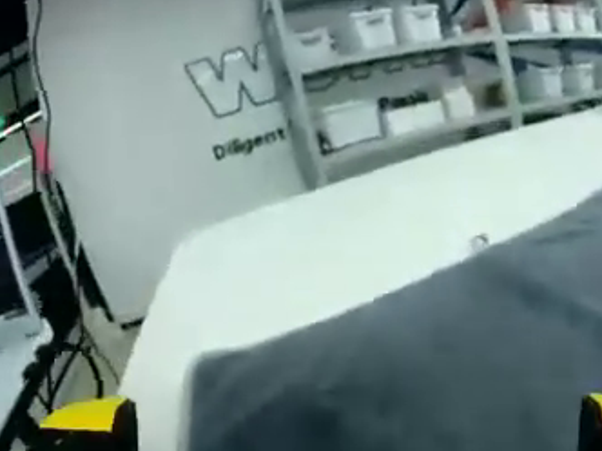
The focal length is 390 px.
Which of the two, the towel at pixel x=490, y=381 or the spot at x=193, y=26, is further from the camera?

the spot at x=193, y=26

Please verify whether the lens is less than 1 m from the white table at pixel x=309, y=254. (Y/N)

Y

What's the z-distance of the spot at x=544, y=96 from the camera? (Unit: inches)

~101.6 in

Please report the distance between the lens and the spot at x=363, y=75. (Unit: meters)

~2.747 m

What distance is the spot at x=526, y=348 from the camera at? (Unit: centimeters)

~24.6 cm

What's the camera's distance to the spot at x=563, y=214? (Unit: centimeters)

~43.5 cm

